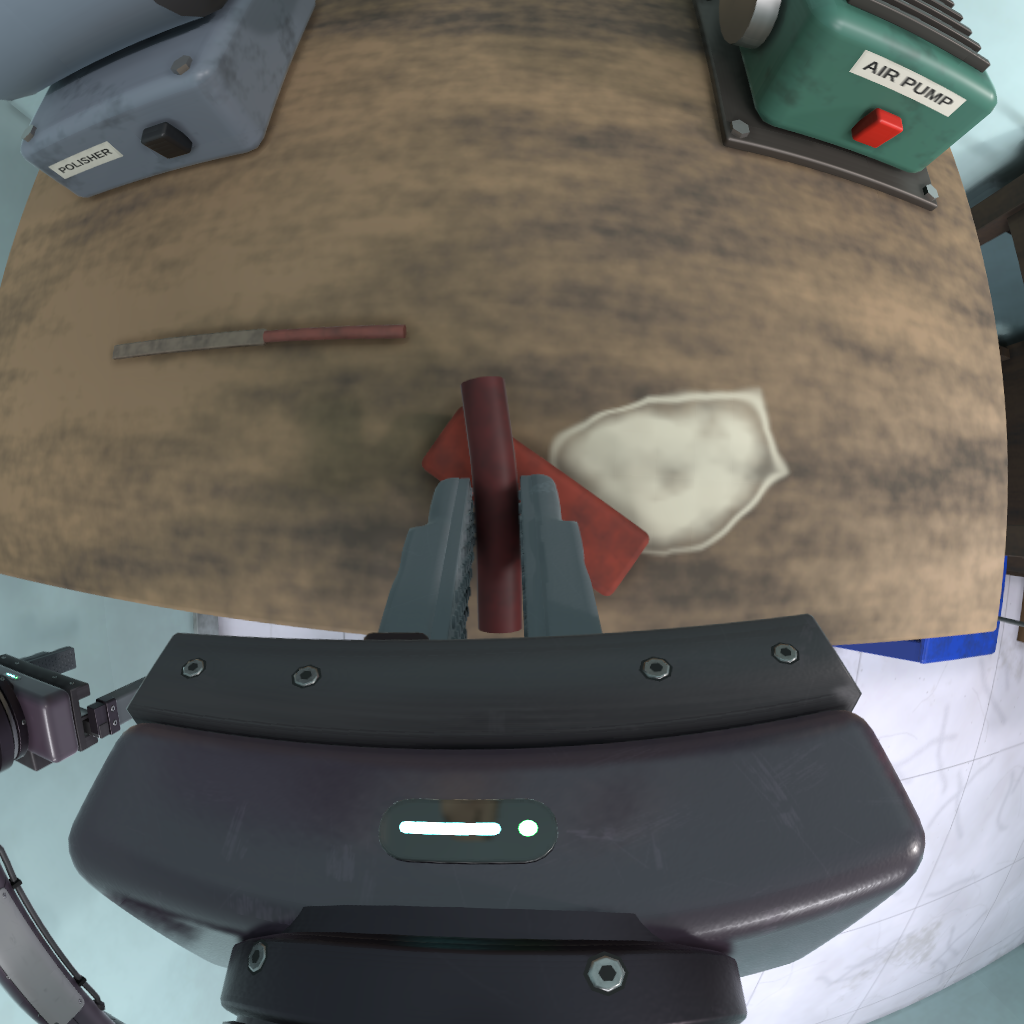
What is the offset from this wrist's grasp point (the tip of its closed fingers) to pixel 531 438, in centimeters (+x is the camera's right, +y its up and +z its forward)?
(1.2, 2.7, 4.1)

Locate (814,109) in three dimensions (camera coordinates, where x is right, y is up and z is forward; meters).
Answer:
(0.141, 0.188, 0.164)

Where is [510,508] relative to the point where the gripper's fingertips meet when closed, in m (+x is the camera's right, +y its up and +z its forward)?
(0.004, -0.001, -0.007)

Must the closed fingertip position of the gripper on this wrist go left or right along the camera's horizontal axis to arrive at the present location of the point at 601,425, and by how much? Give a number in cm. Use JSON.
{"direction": "right", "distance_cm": 4.0}

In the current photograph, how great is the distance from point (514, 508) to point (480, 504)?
10mm

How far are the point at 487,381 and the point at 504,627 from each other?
0.075 m

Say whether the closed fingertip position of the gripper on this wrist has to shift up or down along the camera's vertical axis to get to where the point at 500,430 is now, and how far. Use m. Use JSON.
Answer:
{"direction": "up", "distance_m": 0.022}

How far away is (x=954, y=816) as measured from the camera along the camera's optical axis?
1.036m

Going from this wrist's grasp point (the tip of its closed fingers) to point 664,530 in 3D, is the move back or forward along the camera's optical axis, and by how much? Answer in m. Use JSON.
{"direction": "forward", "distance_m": 0.040}

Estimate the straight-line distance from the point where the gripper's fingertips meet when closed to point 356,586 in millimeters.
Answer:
80

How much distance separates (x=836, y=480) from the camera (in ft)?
0.665

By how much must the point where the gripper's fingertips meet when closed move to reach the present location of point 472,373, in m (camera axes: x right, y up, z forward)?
(-0.011, 0.053, 0.041)

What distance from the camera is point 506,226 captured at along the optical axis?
203 mm

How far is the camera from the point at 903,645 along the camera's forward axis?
0.799 metres

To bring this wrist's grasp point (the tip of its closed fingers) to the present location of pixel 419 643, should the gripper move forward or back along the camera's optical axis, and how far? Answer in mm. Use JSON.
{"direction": "back", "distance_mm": 87}

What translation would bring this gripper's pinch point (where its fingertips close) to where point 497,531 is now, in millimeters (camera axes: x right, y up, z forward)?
(0, -8, -9)

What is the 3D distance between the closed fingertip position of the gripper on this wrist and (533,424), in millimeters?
53

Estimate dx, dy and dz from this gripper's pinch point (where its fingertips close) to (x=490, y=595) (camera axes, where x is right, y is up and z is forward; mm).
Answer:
(-2, -27, -8)

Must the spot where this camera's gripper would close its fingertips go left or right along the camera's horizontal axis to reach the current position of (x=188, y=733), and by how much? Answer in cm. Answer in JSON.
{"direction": "left", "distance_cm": 4.1}

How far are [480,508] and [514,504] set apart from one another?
1.0cm
